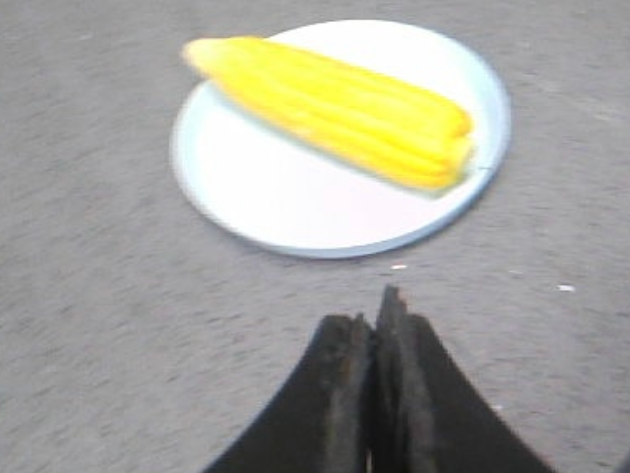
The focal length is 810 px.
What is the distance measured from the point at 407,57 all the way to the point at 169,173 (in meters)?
0.157

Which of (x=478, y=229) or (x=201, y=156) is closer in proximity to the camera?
(x=478, y=229)

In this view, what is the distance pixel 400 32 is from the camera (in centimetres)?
49.1

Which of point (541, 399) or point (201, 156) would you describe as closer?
point (541, 399)

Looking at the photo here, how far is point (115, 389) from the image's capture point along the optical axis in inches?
14.92

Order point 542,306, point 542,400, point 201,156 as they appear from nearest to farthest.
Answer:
1. point 542,400
2. point 542,306
3. point 201,156

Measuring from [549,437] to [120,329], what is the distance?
20.3 centimetres

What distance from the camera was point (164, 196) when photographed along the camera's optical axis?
1.489 feet

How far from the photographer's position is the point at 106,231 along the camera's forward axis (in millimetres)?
444

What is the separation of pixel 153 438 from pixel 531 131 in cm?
24.9

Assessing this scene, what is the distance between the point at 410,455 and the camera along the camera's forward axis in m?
0.085

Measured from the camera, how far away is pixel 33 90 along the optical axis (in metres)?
0.538

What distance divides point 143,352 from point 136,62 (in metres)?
0.231

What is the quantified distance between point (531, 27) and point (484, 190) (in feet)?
0.468

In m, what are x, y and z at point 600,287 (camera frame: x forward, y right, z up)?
(0.368, 0.132, -0.024)

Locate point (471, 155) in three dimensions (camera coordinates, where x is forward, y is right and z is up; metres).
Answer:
(0.426, 0.083, 0.043)

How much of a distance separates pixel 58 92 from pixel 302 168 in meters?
0.188

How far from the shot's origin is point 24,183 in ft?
1.574

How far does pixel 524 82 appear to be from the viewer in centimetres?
46.7

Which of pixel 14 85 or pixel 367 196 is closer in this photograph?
pixel 367 196

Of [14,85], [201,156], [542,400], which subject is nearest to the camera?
[542,400]

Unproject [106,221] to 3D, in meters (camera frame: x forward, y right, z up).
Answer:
(0.449, -0.111, 0.008)

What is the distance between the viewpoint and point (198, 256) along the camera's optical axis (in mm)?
422
